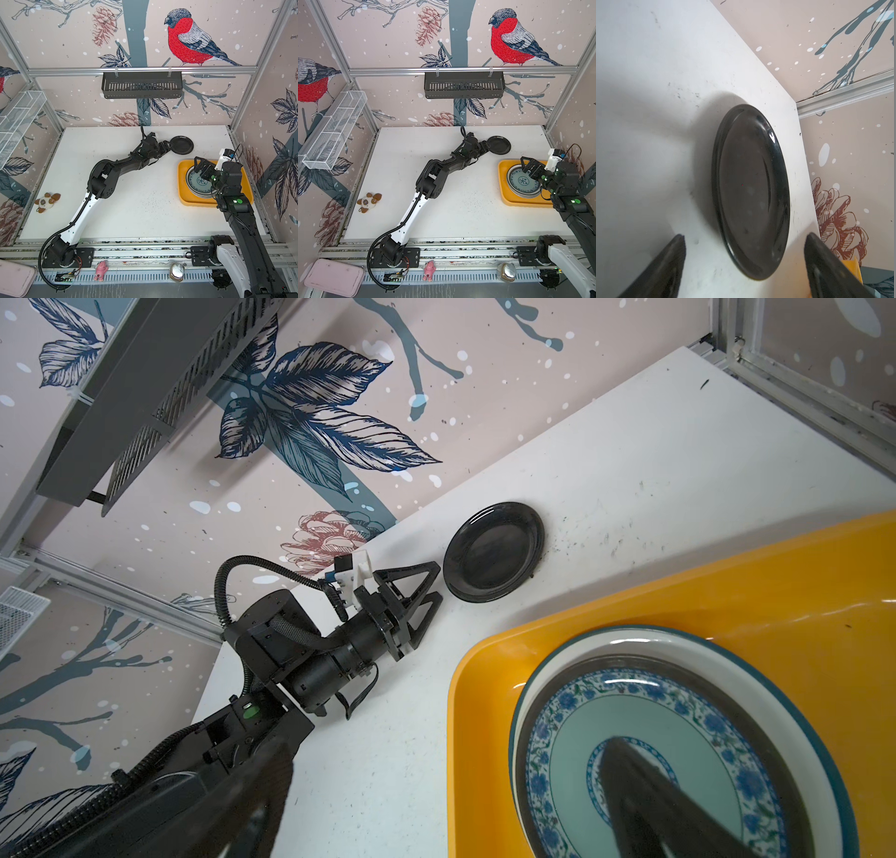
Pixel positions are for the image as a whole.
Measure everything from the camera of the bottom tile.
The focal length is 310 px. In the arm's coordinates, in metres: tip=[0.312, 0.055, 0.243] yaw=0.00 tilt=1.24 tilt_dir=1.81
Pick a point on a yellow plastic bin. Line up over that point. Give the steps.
Yellow plastic bin: pixel (484, 735)
Where the gripper would land: (594, 808)
Gap right in the picture ≈ -0.088 m
Gap up in the picture ≈ 0.060 m
Picture right, in the arm's axes = (cos(yaw), sin(yaw)) = (cos(0.00), sin(0.00)) = (1.000, 0.000)
Picture up, in the arm's axes = (-sin(yaw), cos(yaw)) = (0.000, 1.000)
Move = gap right · picture right + gap up · picture up = -0.088 · (1.000, 0.000) + 0.060 · (0.000, 1.000) = (-0.088, 0.060) m
Target = tip + move = (0.312, 0.055) + (-0.088, 0.060) = (0.224, 0.115) m
Distance to move = √((-0.088)² + 0.060²) = 0.107 m
Lined up already (within 0.02 m)? 0.107 ≥ 0.02, so no
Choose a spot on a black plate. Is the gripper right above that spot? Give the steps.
Black plate: pixel (495, 551)
Where the gripper would land: (594, 808)
Gap right in the picture ≈ -0.058 m
Gap up in the picture ≈ 0.281 m
Picture right, in the arm's axes = (cos(yaw), sin(yaw)) = (cos(0.00), sin(0.00)) = (1.000, 0.000)
Picture up, in the arm's axes = (-sin(yaw), cos(yaw)) = (0.000, 1.000)
Move = gap right · picture right + gap up · picture up = -0.058 · (1.000, 0.000) + 0.281 · (0.000, 1.000) = (-0.058, 0.281) m
Target = tip + move = (0.312, 0.055) + (-0.058, 0.281) = (0.254, 0.336) m
Distance to move = √((-0.058)² + 0.281²) = 0.287 m
Lined up (within 0.02 m)? 0.287 ≥ 0.02, so no
